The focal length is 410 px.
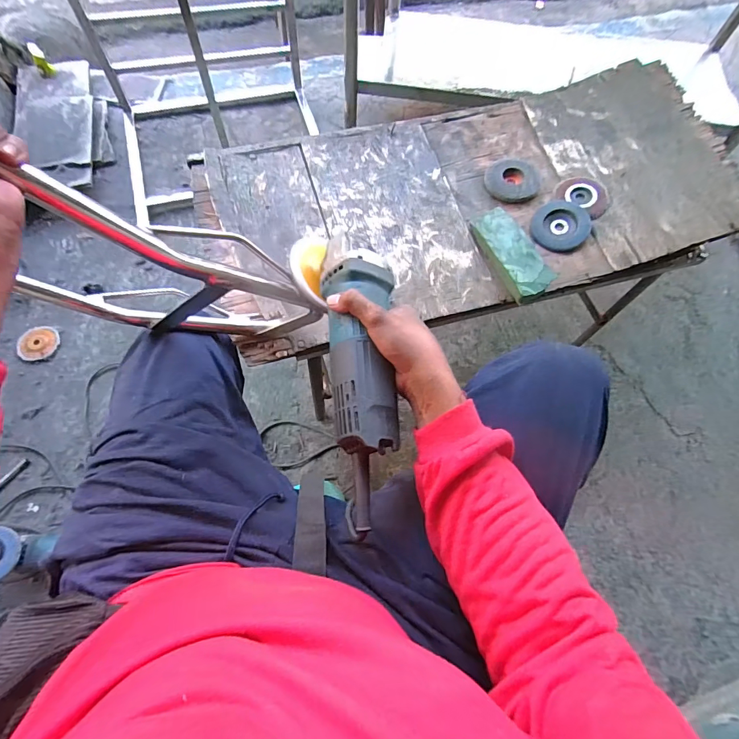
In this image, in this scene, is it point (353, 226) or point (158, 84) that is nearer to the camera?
point (353, 226)

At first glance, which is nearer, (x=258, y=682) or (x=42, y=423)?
(x=258, y=682)

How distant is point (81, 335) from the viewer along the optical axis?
3.310 feet

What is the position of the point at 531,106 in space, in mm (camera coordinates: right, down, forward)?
(320, -521, 811)

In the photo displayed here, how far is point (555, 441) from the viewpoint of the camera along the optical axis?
0.387 meters

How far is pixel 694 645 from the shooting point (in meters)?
0.816

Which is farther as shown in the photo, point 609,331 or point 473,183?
point 609,331

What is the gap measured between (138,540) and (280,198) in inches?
22.43

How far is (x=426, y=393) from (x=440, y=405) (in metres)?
0.018

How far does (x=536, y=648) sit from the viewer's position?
29.2 centimetres

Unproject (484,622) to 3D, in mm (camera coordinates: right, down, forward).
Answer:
(90, 197, 320)

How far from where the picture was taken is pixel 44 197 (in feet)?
0.939

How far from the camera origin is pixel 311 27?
1.807 meters

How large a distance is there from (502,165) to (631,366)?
2.113 ft

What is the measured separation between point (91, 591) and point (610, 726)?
0.403m

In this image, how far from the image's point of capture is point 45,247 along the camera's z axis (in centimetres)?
110.4

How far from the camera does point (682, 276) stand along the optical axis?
3.796 ft

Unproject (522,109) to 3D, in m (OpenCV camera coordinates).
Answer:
(0.304, -0.516, 0.813)

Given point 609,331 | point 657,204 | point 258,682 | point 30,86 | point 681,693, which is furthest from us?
point 30,86

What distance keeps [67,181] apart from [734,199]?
4.884 feet

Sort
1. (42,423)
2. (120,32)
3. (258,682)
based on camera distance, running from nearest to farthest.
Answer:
(258,682)
(42,423)
(120,32)

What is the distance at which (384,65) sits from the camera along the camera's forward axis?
1.373m

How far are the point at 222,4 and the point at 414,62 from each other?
954mm
